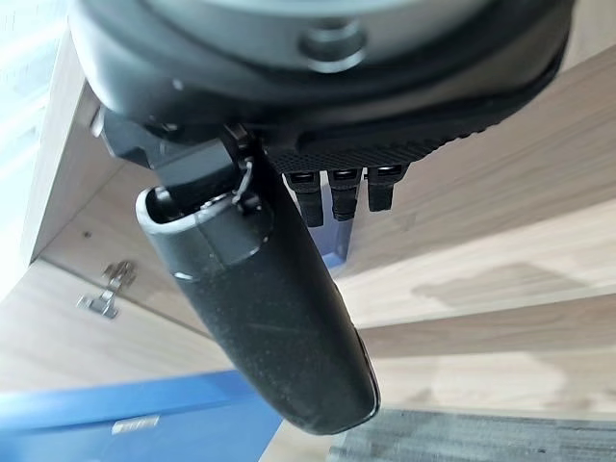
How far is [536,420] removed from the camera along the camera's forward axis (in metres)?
0.542

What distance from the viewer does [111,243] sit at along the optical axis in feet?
1.708

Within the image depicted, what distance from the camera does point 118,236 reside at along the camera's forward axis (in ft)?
1.738

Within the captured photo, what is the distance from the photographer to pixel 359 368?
3.37 inches

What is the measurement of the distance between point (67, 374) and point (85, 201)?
274 millimetres

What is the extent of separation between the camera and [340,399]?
8.5cm

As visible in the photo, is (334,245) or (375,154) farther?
(334,245)

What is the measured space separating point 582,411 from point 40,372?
2.805 feet

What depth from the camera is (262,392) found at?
80mm

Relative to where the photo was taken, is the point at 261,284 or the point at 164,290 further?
the point at 164,290

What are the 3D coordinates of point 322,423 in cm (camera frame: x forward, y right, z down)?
(8.9, 0.5, 5.5)

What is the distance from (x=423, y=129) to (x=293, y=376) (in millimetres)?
68

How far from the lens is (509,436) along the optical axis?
56.8cm

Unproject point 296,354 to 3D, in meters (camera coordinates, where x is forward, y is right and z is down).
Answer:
(0.074, -0.003, 0.029)

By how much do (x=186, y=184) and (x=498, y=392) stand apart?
2.342 feet

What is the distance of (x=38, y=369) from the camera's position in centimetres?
43.4

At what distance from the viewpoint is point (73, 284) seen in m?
0.476

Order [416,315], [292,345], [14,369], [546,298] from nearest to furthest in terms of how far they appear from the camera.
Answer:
[292,345]
[546,298]
[416,315]
[14,369]

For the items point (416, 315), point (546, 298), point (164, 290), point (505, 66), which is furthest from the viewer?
point (164, 290)

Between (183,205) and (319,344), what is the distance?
0.152ft

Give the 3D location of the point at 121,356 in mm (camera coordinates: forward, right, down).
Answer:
(503, -318, 197)

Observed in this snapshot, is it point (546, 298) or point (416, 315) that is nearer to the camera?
point (546, 298)

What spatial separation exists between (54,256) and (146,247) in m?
0.135
